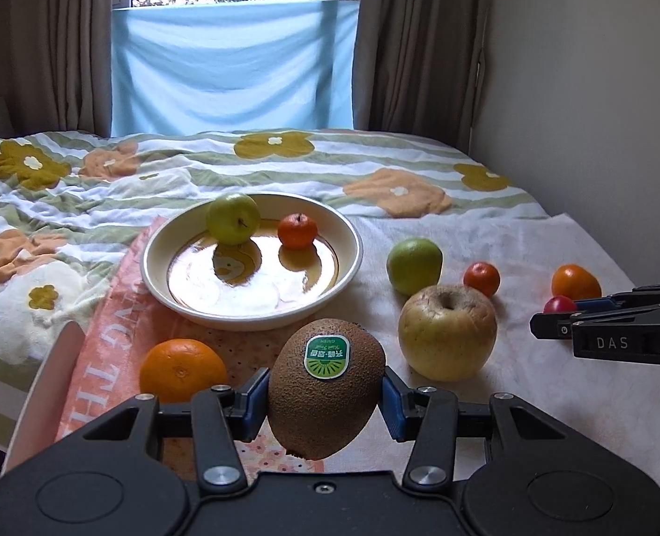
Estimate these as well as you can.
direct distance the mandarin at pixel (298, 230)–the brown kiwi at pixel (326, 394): 0.23 m
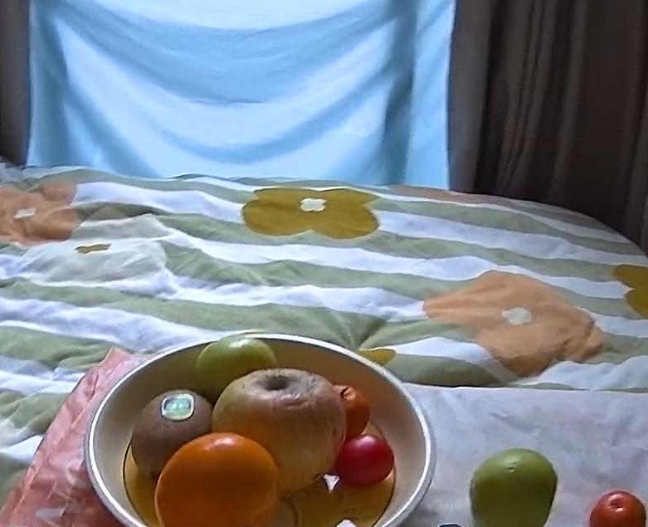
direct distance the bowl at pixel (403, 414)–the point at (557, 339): 0.60 m
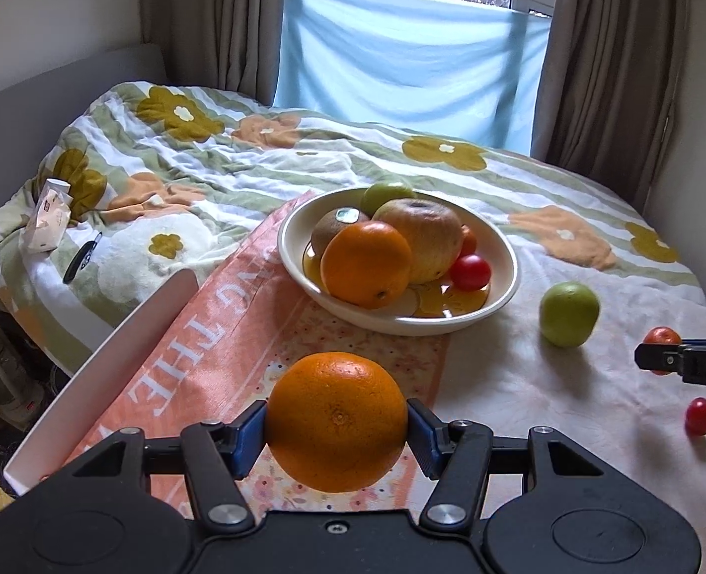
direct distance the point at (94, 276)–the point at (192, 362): 0.52 m
